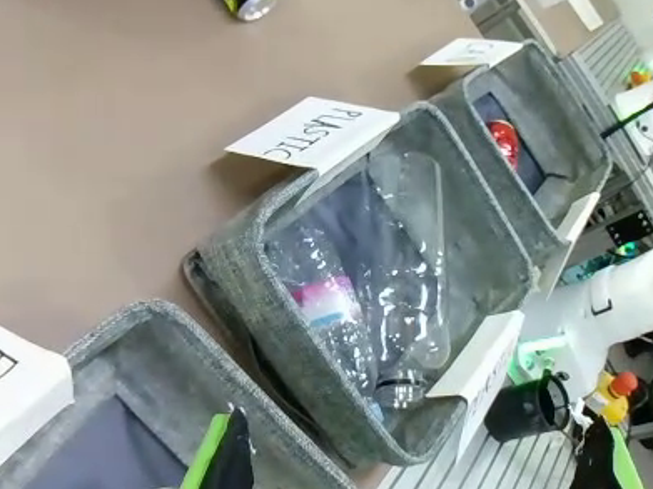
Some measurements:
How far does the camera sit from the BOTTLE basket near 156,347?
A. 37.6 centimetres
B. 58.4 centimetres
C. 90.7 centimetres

A.

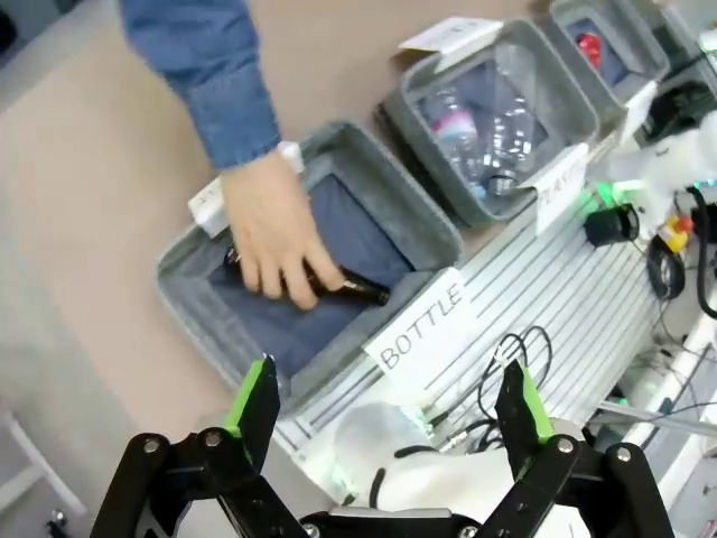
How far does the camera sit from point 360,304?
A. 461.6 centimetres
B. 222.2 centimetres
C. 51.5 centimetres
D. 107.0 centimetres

C.

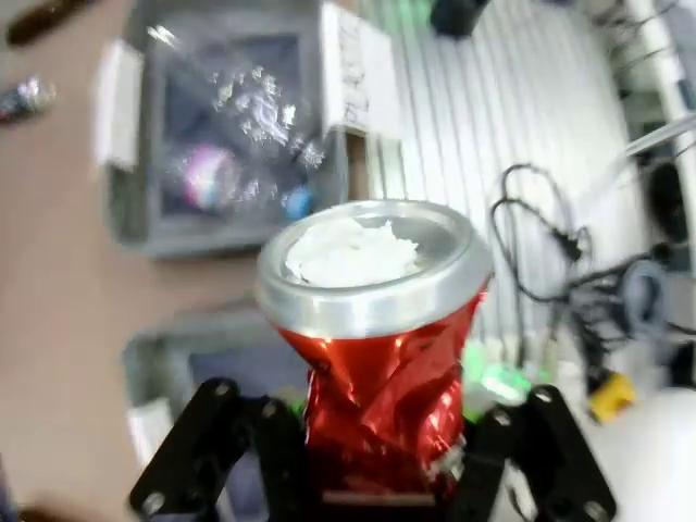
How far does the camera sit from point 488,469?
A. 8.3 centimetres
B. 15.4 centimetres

A.

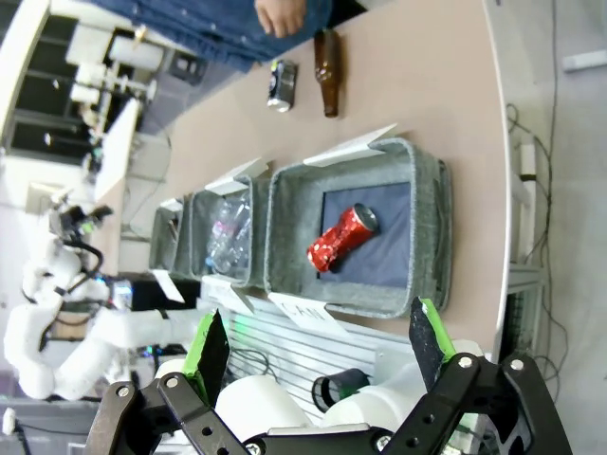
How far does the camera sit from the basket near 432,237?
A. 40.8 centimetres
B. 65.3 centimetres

A.

